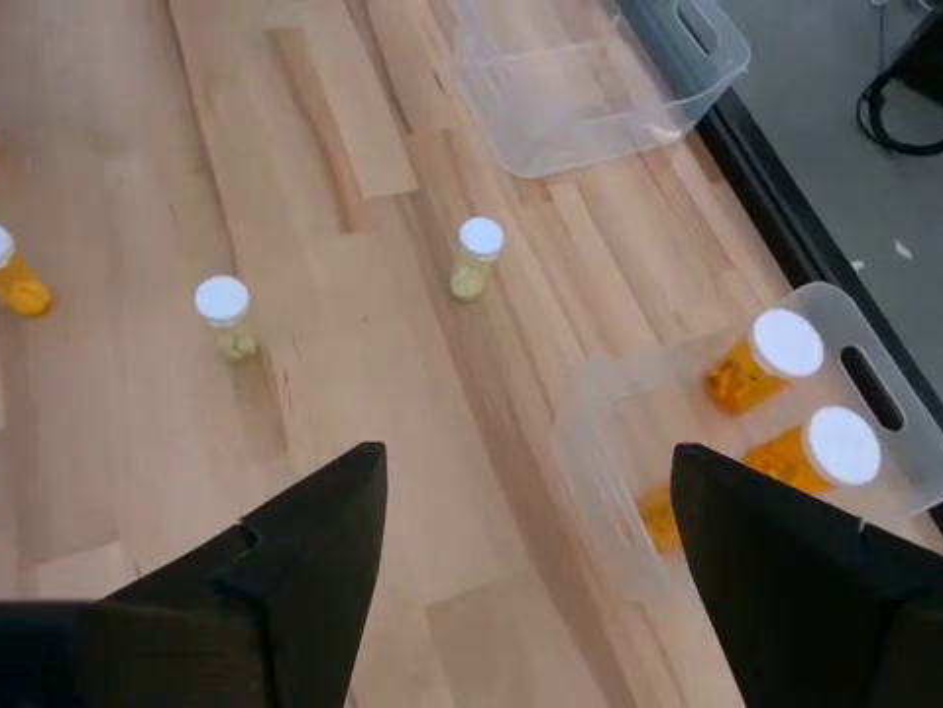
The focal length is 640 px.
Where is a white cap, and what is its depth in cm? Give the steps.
Location: (841, 441)
Edge pixels: (842, 408), (842, 484)
Span in the image = 484 − 408 = 76 px
Real span ≈ 4.4 cm
Depth = focal length × real span / span in the image = 640 × 4.4 / 76 = 37.1 cm
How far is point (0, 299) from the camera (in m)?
0.373
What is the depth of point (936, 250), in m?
1.814
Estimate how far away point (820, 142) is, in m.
1.926
